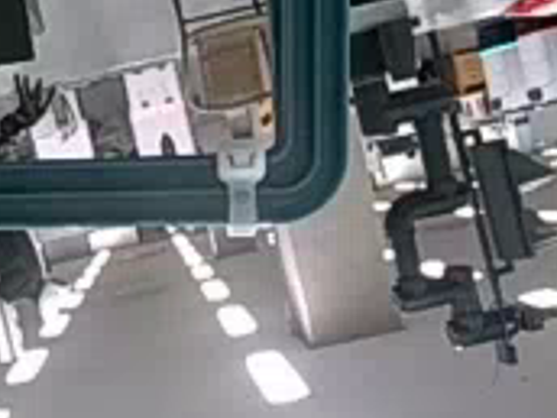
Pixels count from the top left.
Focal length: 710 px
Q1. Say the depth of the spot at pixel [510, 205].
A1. about 4.43 m

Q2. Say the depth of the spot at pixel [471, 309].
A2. about 1.84 m

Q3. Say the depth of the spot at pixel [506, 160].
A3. about 4.48 m

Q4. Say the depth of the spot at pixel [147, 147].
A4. about 6.11 m

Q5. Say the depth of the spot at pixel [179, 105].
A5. about 6.09 m

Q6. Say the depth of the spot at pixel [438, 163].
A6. about 1.81 m

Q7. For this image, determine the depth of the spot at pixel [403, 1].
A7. about 1.46 m

